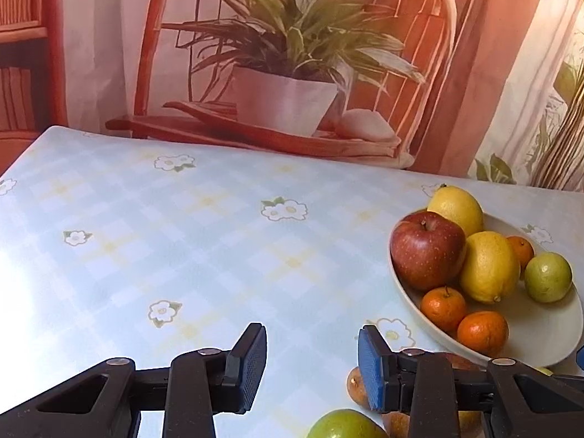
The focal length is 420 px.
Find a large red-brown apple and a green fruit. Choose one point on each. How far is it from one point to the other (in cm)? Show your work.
Large red-brown apple: pixel (425, 242), depth ≈ 30.3 cm
Green fruit: pixel (342, 427), depth ≈ 19.5 cm
Gap in the image plane ≈ 11.5 cm
Depth gap = 30.3 - 19.5 = 10.8 cm
Straight-line distance = √(gap in the image plane² + depth gap²) = √(11.5² + 10.8²) = 15.8 cm
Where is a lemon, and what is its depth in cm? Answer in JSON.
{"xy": [490, 274], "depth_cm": 30.5}
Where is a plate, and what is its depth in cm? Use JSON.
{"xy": [545, 332], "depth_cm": 32.2}
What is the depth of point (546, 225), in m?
0.478
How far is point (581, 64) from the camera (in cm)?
52.5
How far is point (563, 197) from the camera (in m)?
0.567
